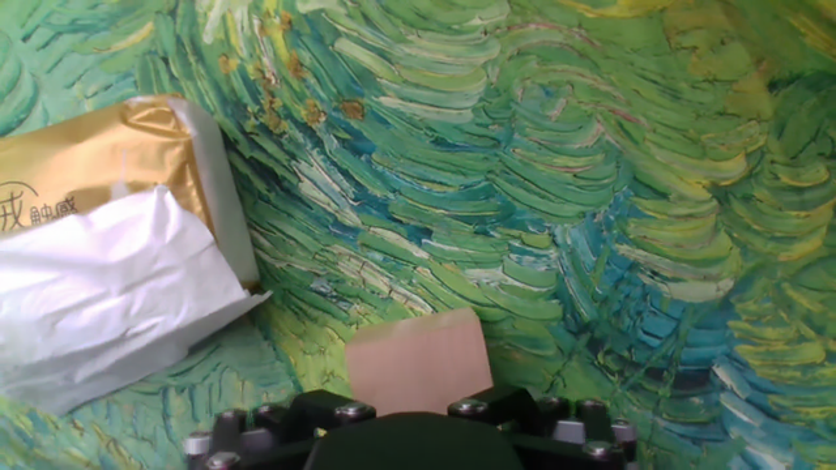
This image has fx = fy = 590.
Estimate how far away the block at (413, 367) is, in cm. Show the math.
Actual size ≈ 5.8 cm
Opposite edges: (350, 379), (487, 354)
Apparent size = sqrt((487 - 350)^2 + (379 - 354)^2) = 139 px
Depth = focal length * actual size / apparent size = 590 * 5.8 / 139 = 24.6 cm
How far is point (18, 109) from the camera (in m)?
0.315
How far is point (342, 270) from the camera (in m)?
0.310
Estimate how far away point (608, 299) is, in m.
0.309
